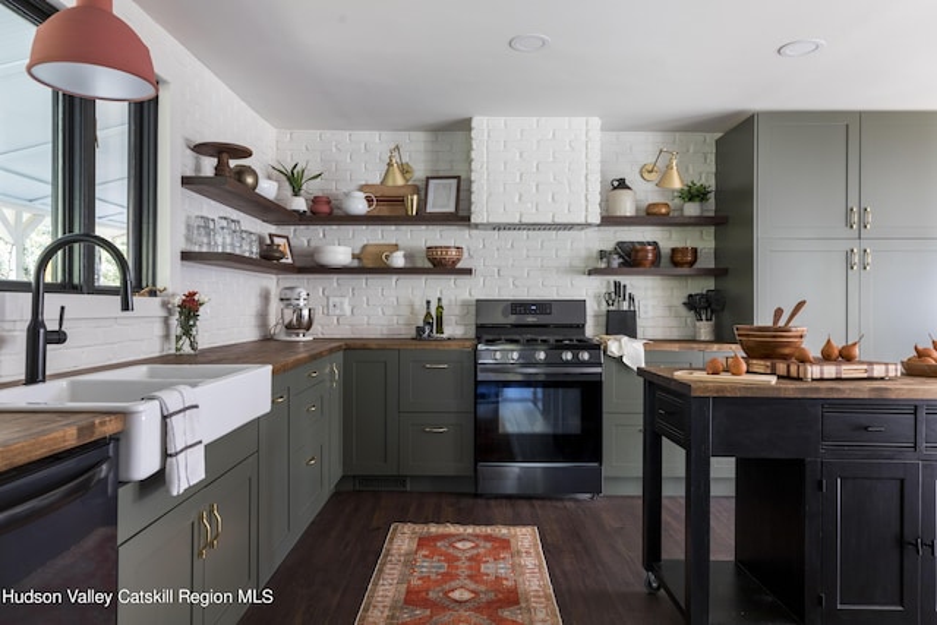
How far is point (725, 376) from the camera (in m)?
1.914
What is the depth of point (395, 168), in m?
4.062
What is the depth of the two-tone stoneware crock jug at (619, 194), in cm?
401.2
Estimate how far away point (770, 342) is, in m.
2.094
